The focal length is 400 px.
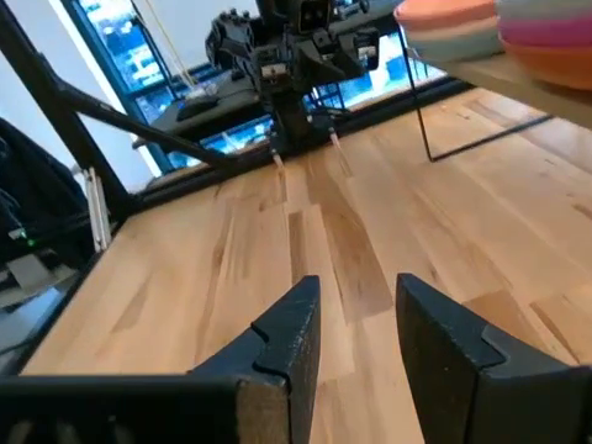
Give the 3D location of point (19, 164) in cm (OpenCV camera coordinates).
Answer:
(-85.1, -17.6, 127.7)

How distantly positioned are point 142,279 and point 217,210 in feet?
0.529

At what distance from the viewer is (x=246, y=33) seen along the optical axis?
625mm

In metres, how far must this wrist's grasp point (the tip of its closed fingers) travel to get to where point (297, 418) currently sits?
0.047

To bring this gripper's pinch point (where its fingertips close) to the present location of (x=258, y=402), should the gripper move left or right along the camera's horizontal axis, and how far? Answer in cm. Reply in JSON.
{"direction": "left", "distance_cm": 2.1}

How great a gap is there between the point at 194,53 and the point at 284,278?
3035mm

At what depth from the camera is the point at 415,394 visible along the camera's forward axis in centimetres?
8.8

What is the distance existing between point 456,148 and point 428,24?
0.768 ft

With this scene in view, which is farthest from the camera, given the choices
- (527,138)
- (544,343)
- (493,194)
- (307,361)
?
(527,138)

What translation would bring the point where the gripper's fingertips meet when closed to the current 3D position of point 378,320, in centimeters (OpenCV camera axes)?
(4.9, 6.0, 21.0)

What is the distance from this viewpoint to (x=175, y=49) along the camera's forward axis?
3031 millimetres

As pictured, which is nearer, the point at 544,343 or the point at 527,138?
the point at 544,343

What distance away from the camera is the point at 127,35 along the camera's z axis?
326.5 centimetres

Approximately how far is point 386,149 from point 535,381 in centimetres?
58.1

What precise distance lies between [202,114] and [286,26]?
0.552 metres

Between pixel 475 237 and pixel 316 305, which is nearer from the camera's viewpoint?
pixel 316 305

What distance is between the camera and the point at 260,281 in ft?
1.408

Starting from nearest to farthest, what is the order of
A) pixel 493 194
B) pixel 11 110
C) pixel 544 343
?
pixel 544 343, pixel 493 194, pixel 11 110

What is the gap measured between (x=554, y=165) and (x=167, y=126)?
93.8 cm

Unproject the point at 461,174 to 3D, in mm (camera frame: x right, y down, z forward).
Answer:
(195, -56, 458)

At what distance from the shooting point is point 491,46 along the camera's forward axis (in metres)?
0.298

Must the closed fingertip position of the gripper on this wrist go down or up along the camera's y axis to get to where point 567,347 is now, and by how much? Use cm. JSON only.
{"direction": "down", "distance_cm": 6.0}

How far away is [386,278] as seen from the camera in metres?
0.358

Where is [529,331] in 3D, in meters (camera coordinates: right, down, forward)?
(0.157, 0.073, 0.258)

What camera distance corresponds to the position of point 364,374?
0.281 metres

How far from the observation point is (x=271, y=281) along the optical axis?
0.421 meters

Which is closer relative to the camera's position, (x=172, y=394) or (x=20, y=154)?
(x=172, y=394)
